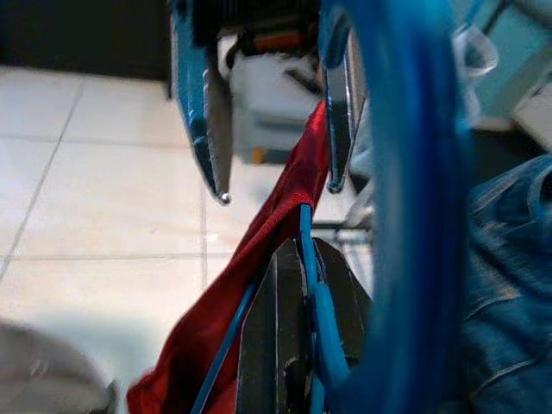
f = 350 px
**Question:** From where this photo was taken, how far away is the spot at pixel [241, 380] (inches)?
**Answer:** It's roughly 2.4 inches from the lens.

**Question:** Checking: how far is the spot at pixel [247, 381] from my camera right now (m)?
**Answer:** The camera is 0.061 meters from the spot at pixel [247, 381].

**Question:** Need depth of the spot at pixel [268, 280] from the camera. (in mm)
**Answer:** About 76 millimeters from the camera.

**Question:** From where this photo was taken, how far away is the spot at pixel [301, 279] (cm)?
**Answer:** Roughly 7.7 centimeters.

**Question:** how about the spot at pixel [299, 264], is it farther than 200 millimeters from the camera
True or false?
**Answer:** False

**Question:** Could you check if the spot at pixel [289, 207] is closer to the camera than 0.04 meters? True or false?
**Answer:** False

